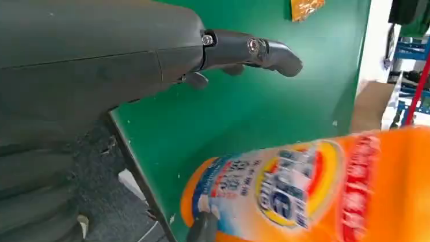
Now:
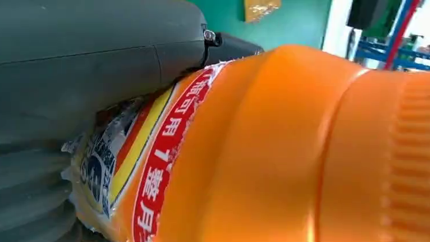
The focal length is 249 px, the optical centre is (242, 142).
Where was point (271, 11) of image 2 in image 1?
[316, 10]
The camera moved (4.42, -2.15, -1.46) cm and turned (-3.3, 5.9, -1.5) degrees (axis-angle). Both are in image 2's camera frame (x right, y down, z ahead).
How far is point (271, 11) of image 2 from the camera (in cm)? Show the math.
In image 1: (316, 10)
Lens distortion: small
Corrected for the turn = (316, 10) rotated by (3.3, -5.9, 1.5) degrees = (294, -4)
Shift in x = 294 - 271 = 23 px
Pixels from centre = 294 - 242 = 52 px
Depth = (focal length × move right - pixels from centre × move ahead) / shift = (249 × 4.42 - 52 × (-1.46)) / 23 = (1100.58 - (-75.92)) / 23 = 1176.5 / 23 = 51.2 cm
